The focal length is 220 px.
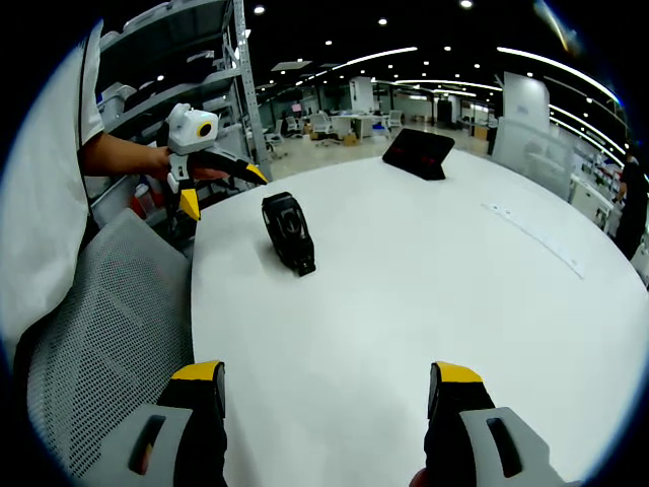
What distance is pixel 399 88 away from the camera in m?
4.277

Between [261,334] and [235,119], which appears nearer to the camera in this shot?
[261,334]

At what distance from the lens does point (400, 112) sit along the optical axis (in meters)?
4.178

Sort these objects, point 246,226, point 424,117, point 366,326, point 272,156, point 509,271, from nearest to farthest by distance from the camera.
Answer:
point 366,326, point 509,271, point 246,226, point 272,156, point 424,117

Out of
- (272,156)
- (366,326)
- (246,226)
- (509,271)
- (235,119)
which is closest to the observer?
(366,326)

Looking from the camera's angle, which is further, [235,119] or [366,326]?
[235,119]

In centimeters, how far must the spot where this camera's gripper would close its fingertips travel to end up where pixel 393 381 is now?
8.0

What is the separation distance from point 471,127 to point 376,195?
19.284 feet

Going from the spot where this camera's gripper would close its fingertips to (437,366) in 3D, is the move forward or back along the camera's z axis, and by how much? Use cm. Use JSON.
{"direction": "back", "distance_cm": 2.8}

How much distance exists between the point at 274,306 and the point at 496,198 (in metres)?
0.556

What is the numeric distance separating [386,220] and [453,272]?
0.477 ft

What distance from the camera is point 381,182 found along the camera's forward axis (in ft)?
1.570

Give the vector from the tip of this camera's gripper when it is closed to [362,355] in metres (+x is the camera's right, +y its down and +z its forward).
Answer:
(0.028, 0.030, 0.059)

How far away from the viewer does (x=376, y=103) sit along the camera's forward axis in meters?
4.616

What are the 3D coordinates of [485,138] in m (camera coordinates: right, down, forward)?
(3.832, -2.899, 3.565)

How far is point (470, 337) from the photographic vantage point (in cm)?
17.8

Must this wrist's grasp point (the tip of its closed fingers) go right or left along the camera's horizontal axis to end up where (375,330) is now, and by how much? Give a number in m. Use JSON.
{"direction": "right", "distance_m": 0.044}

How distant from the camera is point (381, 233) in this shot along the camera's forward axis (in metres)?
0.322

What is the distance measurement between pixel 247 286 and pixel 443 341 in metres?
0.239

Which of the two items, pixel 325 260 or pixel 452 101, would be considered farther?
pixel 452 101

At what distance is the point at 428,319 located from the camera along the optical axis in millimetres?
204

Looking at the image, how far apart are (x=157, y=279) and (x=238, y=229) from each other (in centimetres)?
19.0

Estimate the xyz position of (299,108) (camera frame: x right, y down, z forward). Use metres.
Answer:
(-0.752, -4.013, 4.719)

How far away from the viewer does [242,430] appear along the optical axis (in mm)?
130

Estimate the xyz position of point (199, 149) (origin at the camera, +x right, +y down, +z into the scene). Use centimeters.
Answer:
(-20.8, -17.5, 27.1)

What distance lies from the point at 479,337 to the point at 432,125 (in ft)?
20.664

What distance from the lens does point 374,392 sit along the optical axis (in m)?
0.156
